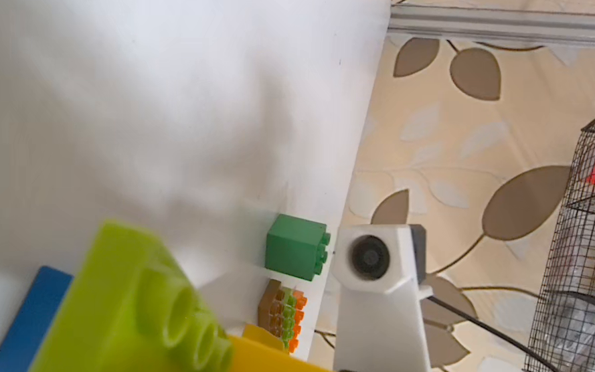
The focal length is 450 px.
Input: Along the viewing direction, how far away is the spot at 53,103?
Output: 4.2 inches
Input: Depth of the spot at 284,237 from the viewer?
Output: 13.4 inches
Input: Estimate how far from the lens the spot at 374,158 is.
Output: 34.5 inches
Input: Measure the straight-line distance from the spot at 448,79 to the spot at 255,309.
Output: 25.6 inches
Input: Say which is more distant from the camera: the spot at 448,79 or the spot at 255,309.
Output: The spot at 448,79
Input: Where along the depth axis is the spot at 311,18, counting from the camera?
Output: 13.5 inches
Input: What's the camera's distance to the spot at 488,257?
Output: 32.2 inches
